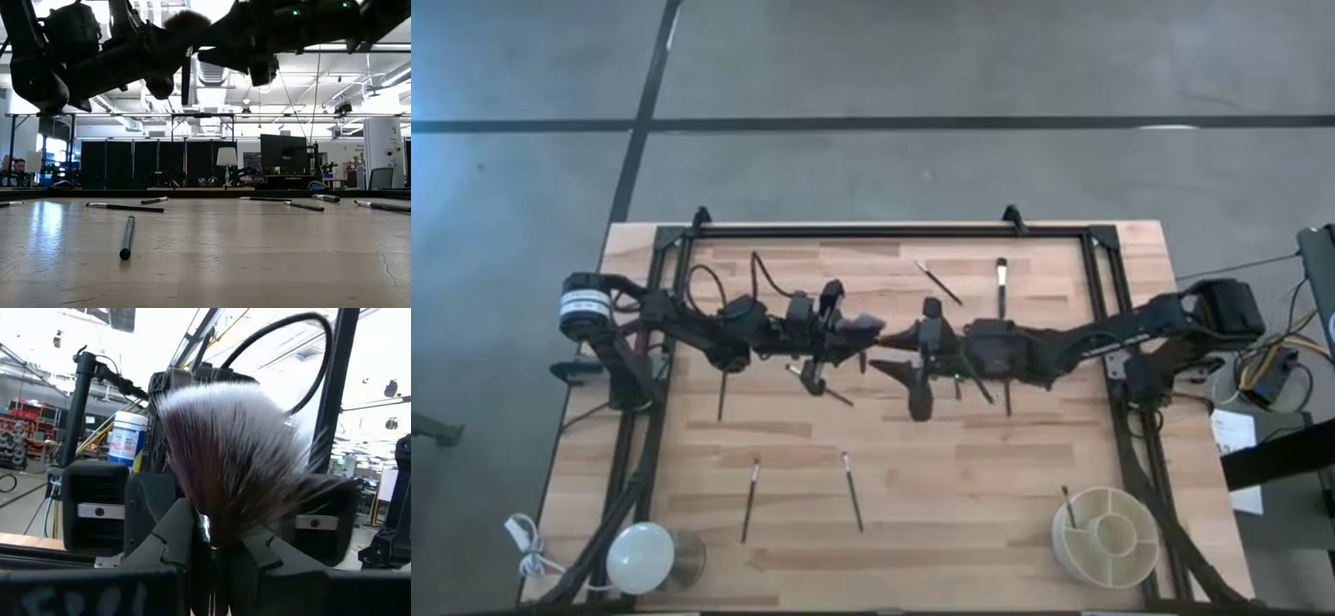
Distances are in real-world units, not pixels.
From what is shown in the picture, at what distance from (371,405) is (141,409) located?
4.753 metres

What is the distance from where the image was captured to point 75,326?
4.304m

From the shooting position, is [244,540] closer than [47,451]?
Yes

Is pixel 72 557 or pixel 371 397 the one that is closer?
pixel 72 557

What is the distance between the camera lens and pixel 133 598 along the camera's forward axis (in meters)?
0.036

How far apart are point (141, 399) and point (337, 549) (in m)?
0.954

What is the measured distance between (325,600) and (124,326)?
14.348 ft

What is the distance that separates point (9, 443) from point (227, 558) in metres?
5.203

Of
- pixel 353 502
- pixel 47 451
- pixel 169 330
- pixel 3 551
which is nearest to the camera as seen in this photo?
pixel 353 502

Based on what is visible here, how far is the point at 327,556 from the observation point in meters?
0.190

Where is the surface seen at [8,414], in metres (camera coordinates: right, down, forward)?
(-3.170, -0.769, 4.188)

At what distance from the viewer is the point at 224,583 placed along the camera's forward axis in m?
0.087

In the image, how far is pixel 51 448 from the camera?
174.71 inches

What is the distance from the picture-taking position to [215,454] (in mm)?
82

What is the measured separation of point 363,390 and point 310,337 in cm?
144.2

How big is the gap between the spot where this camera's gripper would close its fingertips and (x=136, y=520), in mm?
65

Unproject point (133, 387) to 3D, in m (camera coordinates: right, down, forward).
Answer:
(-0.274, -0.279, 1.025)

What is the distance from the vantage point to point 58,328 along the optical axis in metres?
4.277

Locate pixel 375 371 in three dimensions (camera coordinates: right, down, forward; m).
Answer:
(2.534, -1.355, 4.360)

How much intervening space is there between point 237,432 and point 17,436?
518.3 cm

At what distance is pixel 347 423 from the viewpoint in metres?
4.986

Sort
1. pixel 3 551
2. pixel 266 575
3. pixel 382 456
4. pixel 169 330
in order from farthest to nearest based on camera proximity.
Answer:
pixel 382 456 → pixel 169 330 → pixel 3 551 → pixel 266 575

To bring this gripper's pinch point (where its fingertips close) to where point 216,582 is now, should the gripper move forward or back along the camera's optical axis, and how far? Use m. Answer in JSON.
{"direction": "back", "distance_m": 0.023}

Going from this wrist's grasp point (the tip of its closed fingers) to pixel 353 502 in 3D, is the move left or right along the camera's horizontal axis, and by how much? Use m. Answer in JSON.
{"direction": "right", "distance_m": 0.093}

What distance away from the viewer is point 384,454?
472.3 centimetres

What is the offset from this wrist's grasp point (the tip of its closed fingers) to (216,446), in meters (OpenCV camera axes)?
(0.002, -0.025, -0.028)

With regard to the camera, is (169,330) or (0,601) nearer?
(0,601)
